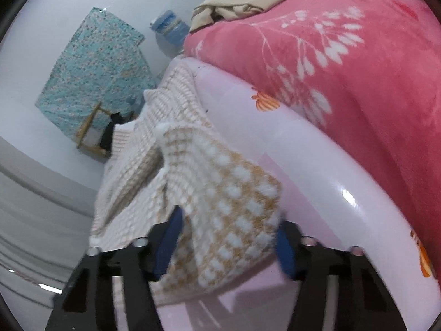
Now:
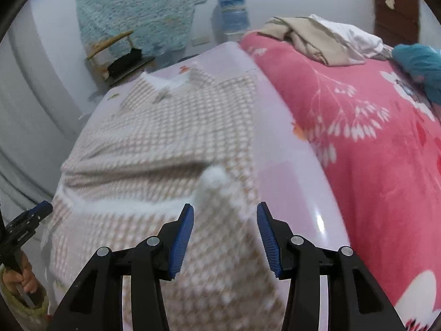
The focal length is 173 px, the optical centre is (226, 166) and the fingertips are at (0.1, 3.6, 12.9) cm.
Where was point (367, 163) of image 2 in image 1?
[376, 84]
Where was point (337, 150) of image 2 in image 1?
[325, 93]
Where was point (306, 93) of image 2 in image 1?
[254, 52]
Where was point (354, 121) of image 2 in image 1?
[322, 41]
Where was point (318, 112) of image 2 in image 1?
[275, 62]
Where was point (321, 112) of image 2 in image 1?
[278, 59]
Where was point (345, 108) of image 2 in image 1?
[303, 34]
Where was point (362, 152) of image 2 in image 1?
[360, 72]
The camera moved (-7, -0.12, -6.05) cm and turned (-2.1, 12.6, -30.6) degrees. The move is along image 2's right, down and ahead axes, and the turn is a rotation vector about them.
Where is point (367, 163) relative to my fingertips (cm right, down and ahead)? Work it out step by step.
Match in image 1: (376, 84)
Lens distortion: too large to triangulate
Depth by eye ≈ 15.4 cm
Right of the camera ≈ 16.8 cm
Down from the camera ≈ -0.3 cm
Offset = (right, down, depth) - fingertips = (16.8, -0.3, 15.4) - (0.1, 3.6, 12.9) = (16.7, -3.9, 2.5) cm
Is that point where the fingertips would close? no
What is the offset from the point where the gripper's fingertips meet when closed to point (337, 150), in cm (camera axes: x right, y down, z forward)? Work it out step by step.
Match in image 1: (325, 93)
Lens distortion: too large to triangulate
Depth by eye ≈ 18.9 cm
Right of the camera ≈ 14.5 cm
Down from the camera ≈ -2.0 cm
Offset = (right, down, depth) - fingertips = (14.5, -2.0, 18.9) - (0.1, 3.6, 12.9) = (14.4, -5.6, 6.0) cm
Is that point where the fingertips would close? no
